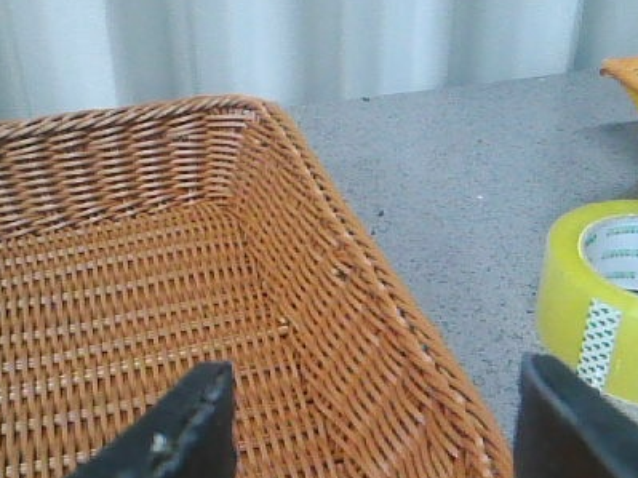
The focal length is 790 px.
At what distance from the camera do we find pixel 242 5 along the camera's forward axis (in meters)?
0.617

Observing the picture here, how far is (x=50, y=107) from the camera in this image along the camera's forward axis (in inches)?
24.99

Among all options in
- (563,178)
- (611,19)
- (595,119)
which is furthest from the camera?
(611,19)

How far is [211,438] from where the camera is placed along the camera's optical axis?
0.101m

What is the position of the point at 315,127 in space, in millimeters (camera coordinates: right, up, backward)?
(-2, 87, -609)

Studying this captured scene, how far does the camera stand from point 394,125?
0.612m

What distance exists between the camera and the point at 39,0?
23.05 inches

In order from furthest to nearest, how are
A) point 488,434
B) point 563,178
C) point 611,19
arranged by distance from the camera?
point 611,19 > point 563,178 > point 488,434

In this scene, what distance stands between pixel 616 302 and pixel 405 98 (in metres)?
0.350

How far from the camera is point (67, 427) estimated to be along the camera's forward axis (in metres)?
0.333

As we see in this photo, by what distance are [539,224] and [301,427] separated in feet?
0.766

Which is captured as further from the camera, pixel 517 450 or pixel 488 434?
pixel 488 434

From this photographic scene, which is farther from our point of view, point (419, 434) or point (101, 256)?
point (101, 256)

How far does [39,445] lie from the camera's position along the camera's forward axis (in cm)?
32.5

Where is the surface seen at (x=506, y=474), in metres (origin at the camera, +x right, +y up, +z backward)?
(0.057, -0.072, -0.240)

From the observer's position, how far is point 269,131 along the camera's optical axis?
45.0 centimetres

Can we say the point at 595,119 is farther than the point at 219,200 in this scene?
Yes

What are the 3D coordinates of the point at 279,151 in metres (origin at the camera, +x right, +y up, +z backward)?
(-0.022, 0.048, -0.432)

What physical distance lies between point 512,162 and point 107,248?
28.5cm

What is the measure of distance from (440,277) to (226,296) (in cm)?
12.1

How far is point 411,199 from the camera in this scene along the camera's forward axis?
51.4 cm

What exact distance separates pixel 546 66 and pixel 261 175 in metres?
0.379

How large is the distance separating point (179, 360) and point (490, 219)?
22.5 cm
